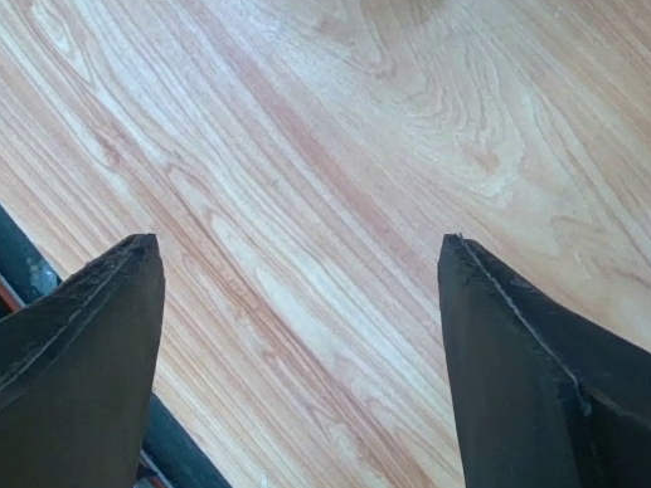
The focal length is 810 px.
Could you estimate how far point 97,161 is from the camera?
33.4cm

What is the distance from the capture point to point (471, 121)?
0.945 ft

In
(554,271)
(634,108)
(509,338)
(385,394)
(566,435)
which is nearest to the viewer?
(566,435)

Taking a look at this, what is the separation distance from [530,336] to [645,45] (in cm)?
20.4

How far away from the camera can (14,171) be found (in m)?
0.347

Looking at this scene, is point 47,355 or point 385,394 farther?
point 385,394

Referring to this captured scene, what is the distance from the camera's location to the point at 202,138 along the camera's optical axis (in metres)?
0.319

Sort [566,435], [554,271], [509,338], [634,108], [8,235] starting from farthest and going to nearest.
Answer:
[8,235], [554,271], [634,108], [509,338], [566,435]

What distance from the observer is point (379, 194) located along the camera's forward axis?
304 millimetres

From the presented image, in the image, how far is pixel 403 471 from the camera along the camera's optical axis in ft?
1.077

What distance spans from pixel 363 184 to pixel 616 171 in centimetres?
8.9

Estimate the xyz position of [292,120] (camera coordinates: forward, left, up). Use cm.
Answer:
(30.6, 1.3, 4.7)

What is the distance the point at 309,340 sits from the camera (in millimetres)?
326

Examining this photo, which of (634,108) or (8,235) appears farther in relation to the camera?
(8,235)

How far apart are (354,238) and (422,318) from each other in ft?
0.129

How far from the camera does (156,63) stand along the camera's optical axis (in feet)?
1.037

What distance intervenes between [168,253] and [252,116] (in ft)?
0.226

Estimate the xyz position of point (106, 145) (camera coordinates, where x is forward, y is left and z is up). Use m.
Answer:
(0.331, 0.091, 0.041)

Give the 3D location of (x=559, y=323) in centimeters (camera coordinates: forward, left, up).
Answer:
(10.1, -2.8, -1.0)

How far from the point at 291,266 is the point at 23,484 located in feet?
0.795

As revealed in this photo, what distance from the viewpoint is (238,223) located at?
12.71 inches

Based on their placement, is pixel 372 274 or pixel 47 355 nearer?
pixel 47 355

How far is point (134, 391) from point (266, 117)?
196 mm
